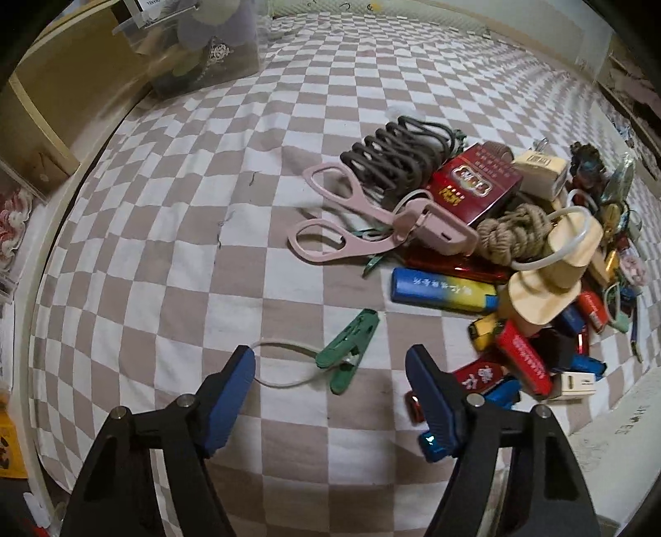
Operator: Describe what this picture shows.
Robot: A black two-fingered gripper is above a checkered surface, with a clip and a hair tie lying near its fingers and a pile of batteries, cord, scissors and other small things to the right.
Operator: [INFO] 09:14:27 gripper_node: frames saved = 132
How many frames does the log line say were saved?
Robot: The log line says 132 frames were saved.
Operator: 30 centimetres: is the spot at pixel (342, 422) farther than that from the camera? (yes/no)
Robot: No.
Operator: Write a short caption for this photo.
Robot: A robot gripper reaches over a checkered cloth strewn with small household items.
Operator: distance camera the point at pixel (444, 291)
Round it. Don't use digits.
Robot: Sixteen centimetres.
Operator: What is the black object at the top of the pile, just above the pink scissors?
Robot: A coiled black cord
